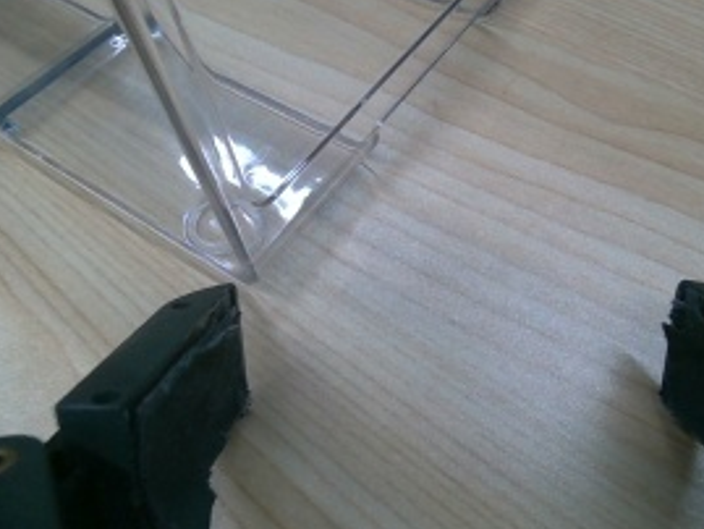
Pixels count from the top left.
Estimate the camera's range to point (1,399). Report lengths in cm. That's 10.9cm.
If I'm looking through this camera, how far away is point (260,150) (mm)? 136mm or so.
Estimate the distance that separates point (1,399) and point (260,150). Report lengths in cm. 7.2cm or so.
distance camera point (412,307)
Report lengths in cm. 11.2cm or so.
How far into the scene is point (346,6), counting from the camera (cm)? 16.1cm from the camera.
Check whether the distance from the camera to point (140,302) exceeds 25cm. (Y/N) N
